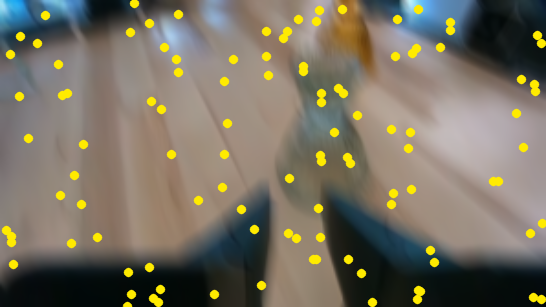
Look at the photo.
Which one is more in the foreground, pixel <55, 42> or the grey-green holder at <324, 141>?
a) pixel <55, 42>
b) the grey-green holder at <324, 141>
b)
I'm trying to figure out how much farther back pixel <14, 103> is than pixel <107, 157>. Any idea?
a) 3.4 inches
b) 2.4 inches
a)
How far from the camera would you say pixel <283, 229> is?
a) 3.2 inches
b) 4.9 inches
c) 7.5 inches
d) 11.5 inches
c)
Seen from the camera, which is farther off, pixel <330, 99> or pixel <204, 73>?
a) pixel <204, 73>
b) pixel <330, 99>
a)
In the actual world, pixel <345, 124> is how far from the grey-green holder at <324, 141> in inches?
0.7 inches
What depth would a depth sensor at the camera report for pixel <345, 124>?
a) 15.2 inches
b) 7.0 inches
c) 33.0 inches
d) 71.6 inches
b)
